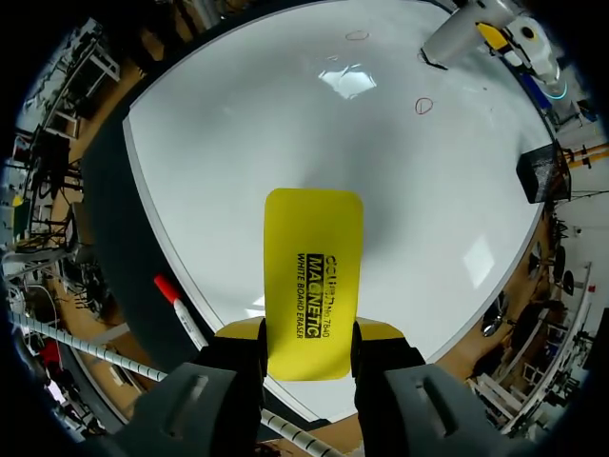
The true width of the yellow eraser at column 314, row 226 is 4.4 centimeters.
